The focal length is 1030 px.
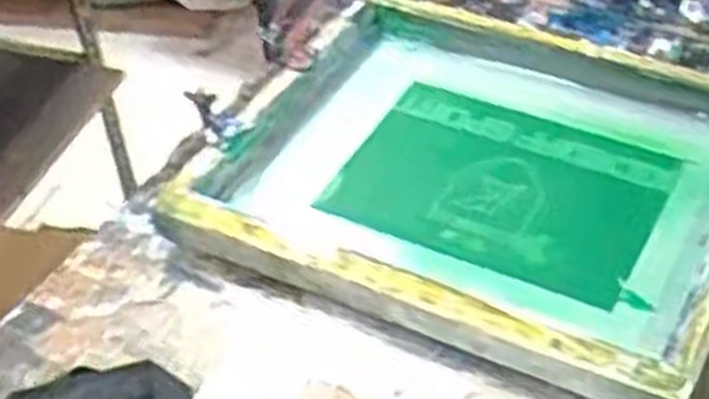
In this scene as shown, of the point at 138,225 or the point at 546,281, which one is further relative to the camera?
the point at 138,225

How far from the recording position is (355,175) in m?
1.045

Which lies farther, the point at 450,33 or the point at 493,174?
the point at 450,33

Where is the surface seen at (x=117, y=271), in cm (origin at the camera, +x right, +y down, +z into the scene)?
(-21.6, 6.5, 96.8)

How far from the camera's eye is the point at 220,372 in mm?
872

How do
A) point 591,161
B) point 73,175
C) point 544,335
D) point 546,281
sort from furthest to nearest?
point 73,175 → point 591,161 → point 546,281 → point 544,335

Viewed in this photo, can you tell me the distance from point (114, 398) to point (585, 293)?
40.5 cm

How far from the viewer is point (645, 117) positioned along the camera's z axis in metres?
1.037

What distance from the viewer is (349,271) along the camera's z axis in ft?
2.885

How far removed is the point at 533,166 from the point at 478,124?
9.7cm

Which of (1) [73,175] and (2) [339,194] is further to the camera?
(1) [73,175]

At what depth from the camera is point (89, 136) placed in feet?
7.419

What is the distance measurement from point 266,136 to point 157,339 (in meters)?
0.242

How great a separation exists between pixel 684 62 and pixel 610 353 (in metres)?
0.471

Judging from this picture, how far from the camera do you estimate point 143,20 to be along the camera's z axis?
2.823 meters

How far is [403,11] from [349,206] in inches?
10.86

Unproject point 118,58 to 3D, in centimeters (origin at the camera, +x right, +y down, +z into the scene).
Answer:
(-42.9, -25.8, 191.5)

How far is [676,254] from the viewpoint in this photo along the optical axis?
89.7cm

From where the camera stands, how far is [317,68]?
1.114 meters

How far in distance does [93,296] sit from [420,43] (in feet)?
1.459

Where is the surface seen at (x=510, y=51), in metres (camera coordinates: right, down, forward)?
(0.171, -0.162, 1.120)

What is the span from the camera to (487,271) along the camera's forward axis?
890 millimetres

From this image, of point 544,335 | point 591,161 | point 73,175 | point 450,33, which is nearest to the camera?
point 544,335
